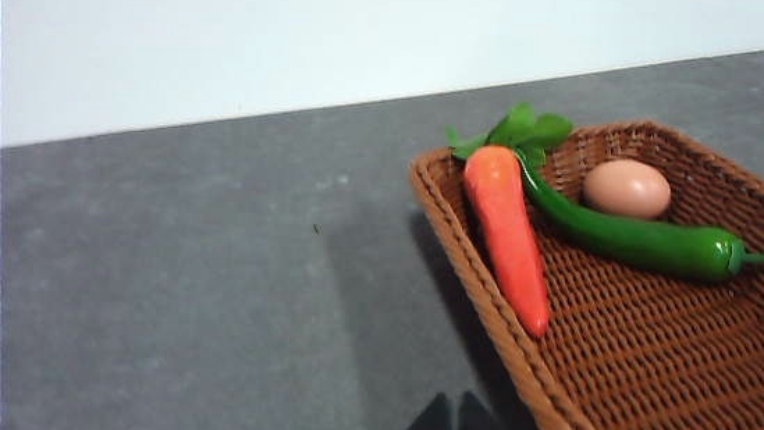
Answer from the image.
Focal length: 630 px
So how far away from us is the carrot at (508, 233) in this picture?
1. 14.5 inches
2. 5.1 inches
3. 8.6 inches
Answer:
1
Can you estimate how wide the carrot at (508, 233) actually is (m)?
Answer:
0.030 meters.
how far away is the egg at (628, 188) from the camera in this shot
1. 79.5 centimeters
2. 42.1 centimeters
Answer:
2
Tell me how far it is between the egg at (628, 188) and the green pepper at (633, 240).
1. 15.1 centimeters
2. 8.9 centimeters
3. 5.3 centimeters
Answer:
3
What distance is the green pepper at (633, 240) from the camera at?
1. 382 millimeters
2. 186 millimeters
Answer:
1
